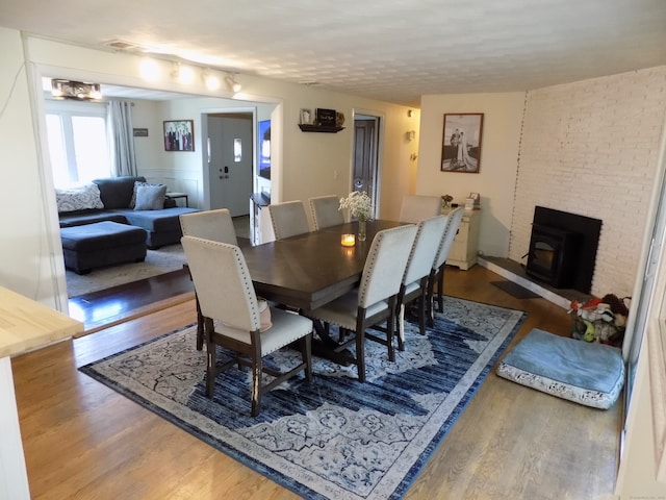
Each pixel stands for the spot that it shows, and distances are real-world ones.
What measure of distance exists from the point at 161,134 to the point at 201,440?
7.29 metres

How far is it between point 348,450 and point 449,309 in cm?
224

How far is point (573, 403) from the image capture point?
267 cm

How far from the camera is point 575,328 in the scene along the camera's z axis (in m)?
3.50

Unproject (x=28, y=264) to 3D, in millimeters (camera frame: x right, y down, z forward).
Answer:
(-2202, 102, 3172)

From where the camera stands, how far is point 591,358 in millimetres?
2961

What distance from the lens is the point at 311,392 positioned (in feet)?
8.88

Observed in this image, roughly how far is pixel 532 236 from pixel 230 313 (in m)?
3.90

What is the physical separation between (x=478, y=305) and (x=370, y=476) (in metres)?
2.61

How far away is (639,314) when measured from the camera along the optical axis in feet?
9.73

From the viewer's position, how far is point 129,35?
3029 millimetres

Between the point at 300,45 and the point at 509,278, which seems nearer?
the point at 300,45

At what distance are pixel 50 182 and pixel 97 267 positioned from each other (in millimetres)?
2148

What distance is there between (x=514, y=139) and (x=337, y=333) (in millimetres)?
3613

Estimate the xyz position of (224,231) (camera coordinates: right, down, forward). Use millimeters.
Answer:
(-841, -141, 3393)

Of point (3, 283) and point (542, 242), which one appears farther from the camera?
point (542, 242)

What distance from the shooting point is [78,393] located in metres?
2.66

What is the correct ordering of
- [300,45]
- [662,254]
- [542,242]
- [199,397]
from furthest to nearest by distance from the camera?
[542,242] → [300,45] → [199,397] → [662,254]

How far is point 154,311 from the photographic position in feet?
12.9

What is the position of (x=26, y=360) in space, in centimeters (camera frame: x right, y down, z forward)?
(-211, 76, 302)

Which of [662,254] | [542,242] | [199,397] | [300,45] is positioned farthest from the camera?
[542,242]

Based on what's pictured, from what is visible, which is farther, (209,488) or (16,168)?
(16,168)

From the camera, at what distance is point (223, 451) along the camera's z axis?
86.0 inches
